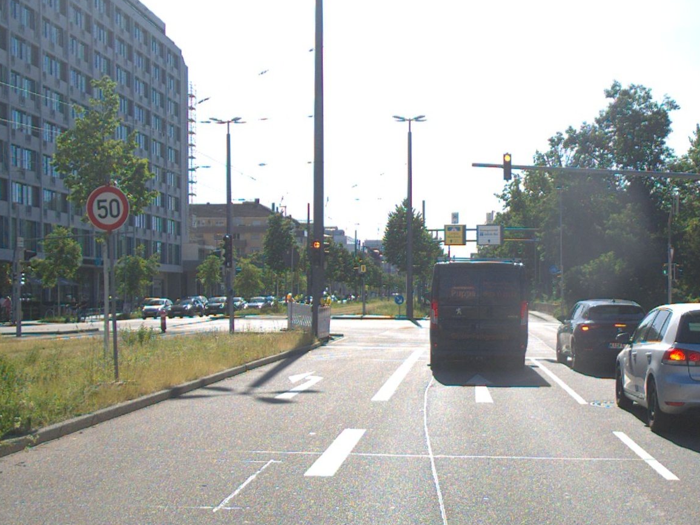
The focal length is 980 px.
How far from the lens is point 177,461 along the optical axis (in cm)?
899

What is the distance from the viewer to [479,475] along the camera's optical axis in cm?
844

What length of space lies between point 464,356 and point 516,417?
8.41 meters

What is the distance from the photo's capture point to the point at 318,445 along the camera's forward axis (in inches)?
391

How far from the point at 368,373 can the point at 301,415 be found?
6.55 metres

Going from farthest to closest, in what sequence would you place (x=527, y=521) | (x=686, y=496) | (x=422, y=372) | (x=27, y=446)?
(x=422, y=372) > (x=27, y=446) > (x=686, y=496) > (x=527, y=521)

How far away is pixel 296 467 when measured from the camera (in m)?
8.66

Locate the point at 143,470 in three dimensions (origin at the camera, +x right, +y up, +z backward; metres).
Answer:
(-1.78, -1.71, -8.62)

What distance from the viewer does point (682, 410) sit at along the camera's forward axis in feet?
35.1

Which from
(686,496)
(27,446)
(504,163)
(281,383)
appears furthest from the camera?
(504,163)

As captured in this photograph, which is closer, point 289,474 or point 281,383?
point 289,474

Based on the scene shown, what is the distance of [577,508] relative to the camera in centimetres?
700

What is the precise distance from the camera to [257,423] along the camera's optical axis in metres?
11.7

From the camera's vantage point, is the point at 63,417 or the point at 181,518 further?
the point at 63,417

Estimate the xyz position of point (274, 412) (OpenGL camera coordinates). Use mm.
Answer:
(-970, -1837, -12703)

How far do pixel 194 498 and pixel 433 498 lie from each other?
1.79 metres

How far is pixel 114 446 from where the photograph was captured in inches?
387

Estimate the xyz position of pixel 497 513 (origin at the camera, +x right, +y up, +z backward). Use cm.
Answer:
(104, -169, -682)

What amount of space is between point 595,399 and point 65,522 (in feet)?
31.8

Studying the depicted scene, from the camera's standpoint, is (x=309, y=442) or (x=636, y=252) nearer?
(x=309, y=442)

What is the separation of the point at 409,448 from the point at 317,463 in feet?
4.45

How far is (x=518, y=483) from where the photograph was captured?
7946 millimetres

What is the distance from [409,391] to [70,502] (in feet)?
29.1
